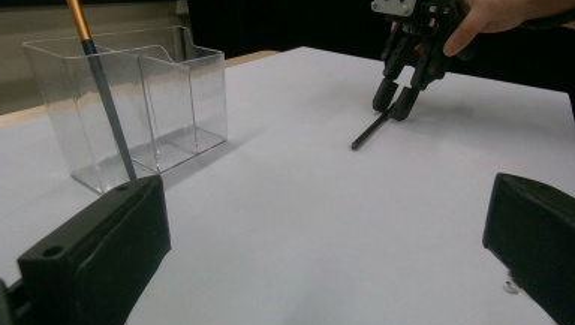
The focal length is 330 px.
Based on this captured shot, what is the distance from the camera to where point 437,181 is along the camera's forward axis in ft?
0.922

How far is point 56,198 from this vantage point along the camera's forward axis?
0.237 meters

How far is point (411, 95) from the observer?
371mm

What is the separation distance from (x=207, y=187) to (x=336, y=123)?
18.4 cm

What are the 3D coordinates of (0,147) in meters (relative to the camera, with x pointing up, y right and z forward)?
(0.014, -0.260, 0.297)

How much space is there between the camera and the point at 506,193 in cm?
7.6

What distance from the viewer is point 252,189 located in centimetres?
25.9

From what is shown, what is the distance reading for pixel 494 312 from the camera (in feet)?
0.564

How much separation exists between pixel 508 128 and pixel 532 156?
0.072 metres

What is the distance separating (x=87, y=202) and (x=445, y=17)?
36.8cm

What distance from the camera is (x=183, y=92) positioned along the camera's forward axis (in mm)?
260

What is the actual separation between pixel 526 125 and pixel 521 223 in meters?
0.415

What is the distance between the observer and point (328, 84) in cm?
50.3

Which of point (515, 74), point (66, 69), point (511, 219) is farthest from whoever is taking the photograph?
point (515, 74)

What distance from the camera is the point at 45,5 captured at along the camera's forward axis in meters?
0.952

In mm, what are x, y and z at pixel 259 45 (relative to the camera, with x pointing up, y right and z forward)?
(567, -134, 1582)

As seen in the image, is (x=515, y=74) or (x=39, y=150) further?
(x=515, y=74)

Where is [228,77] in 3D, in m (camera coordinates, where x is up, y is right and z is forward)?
(0.136, -0.094, 0.519)

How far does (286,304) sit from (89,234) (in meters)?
0.130

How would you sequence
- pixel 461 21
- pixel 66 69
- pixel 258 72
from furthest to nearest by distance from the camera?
pixel 258 72 → pixel 461 21 → pixel 66 69

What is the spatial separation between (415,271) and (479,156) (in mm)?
192

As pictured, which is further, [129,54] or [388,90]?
[388,90]

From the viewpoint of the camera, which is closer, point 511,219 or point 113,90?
point 511,219
